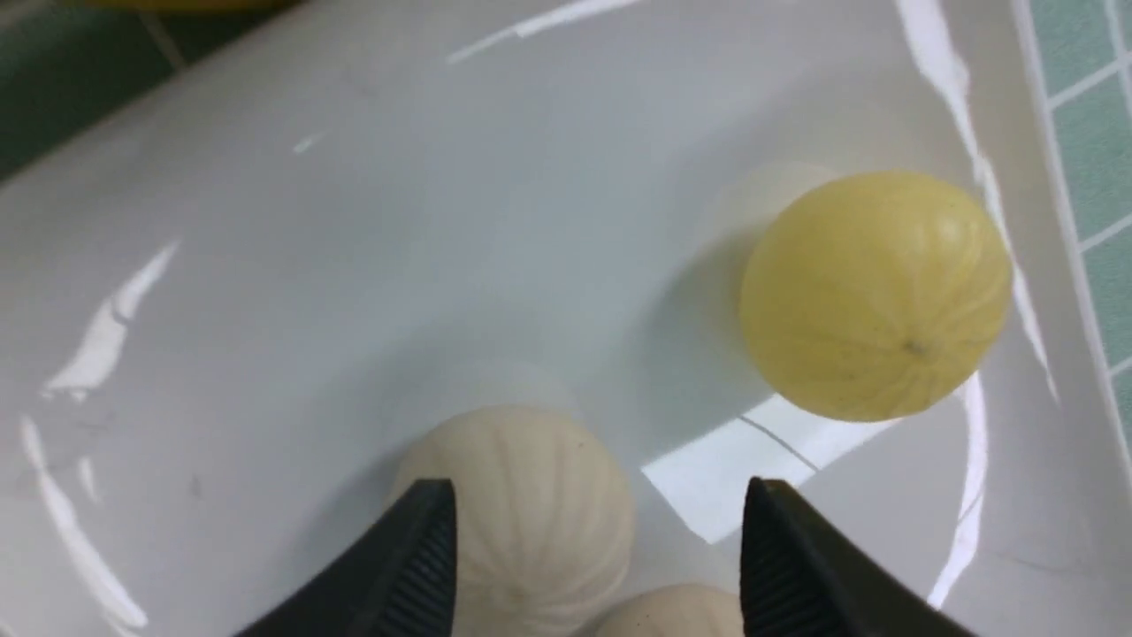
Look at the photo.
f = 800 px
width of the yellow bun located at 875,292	2 inches
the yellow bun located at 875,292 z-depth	6 inches
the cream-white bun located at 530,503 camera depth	6 inches
